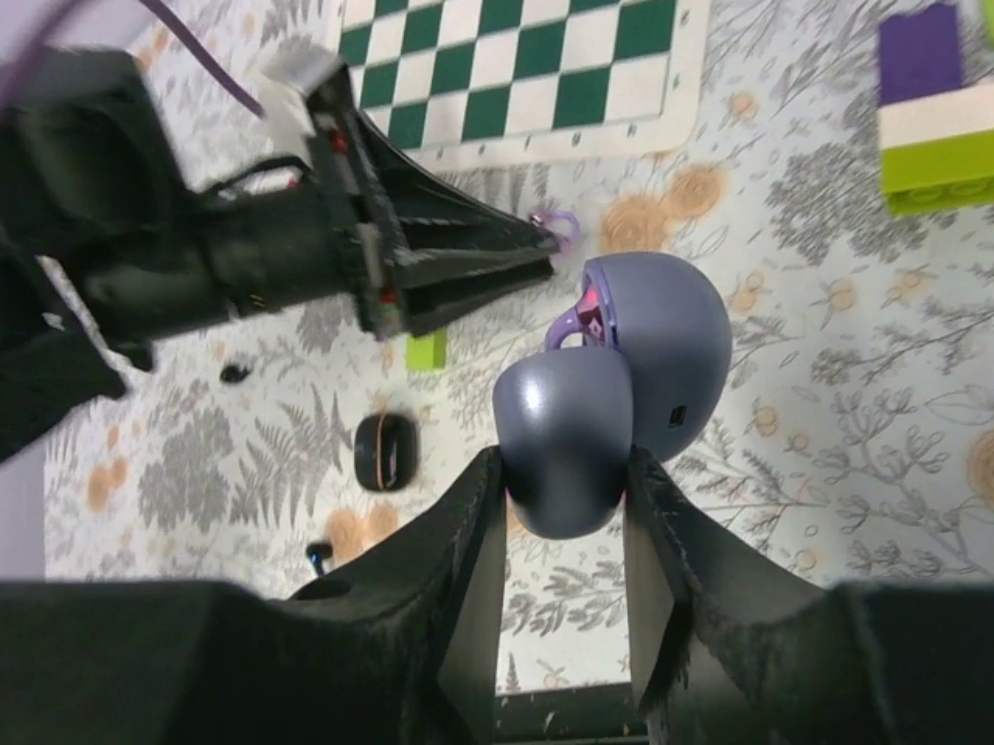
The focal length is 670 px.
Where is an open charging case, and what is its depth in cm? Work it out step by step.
Location: (651, 351)
Edge pixels: (516, 513), (701, 272)
Apparent span = sqrt((701 - 516)^2 + (513 - 272)^2) = 304 px
Physical span ≈ 6.1 cm
Distance from the camera = focal length * physical span / apparent span = 670 * 6.1 / 304 = 13.4 cm
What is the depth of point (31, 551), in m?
0.76
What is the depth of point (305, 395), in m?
0.51
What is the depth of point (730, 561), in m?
0.08
